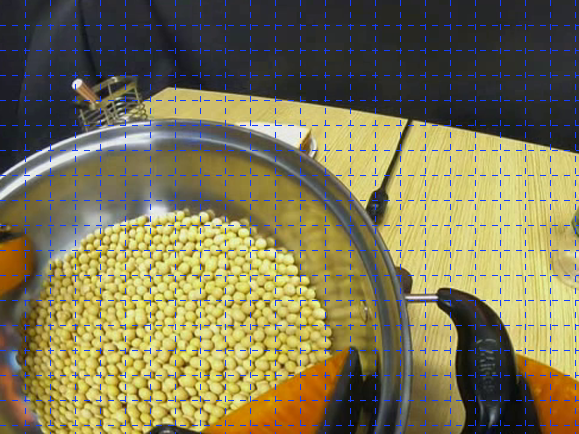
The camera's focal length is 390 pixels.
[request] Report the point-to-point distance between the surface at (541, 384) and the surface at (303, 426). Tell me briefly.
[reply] approx 79 mm
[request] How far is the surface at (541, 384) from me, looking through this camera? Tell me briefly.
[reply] About 98 mm.
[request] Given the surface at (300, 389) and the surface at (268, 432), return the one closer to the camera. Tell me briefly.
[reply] The closer one is the surface at (268, 432).
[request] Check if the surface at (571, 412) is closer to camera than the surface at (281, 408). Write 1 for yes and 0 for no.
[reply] 1
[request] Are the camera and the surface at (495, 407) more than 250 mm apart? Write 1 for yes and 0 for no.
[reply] 0
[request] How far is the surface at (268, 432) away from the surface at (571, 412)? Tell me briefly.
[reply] About 89 mm, straight-line.
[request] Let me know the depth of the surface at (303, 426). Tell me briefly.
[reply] About 100 mm from the camera.
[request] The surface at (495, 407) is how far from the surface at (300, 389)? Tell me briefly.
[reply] It's about 65 mm.
